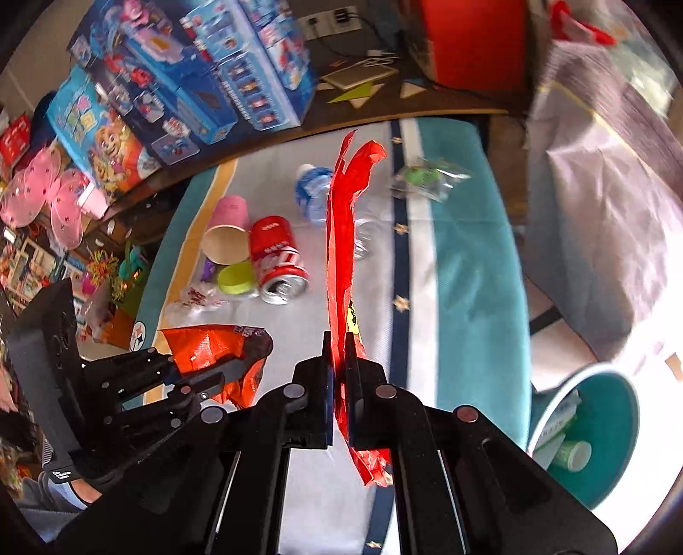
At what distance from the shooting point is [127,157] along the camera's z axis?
1.683 feet

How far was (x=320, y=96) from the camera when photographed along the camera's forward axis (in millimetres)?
485

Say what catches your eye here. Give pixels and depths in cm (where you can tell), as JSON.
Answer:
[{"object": "red bag", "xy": [341, 238], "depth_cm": 11.6}, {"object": "bin", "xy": [598, 431]}]

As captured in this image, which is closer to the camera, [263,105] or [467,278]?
[467,278]

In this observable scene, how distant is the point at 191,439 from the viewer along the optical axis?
2.13 inches

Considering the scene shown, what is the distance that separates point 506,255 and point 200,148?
0.62 meters

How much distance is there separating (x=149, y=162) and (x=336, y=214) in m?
0.75

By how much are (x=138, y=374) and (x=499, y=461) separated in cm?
21.4

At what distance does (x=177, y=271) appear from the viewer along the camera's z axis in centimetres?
39.6

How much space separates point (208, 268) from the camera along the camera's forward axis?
0.34 metres

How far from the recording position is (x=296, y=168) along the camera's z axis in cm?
41.3

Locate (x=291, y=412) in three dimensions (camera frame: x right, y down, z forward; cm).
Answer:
(-1.5, 4.3, 7.4)

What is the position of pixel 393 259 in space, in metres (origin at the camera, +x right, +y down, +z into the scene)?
(0.062, -0.018, 0.288)

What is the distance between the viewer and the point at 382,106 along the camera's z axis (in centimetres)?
40.2

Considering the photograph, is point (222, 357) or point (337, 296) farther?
point (222, 357)

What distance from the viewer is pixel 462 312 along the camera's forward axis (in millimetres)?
240

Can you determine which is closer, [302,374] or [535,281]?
[302,374]

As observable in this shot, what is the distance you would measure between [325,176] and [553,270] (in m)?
0.42
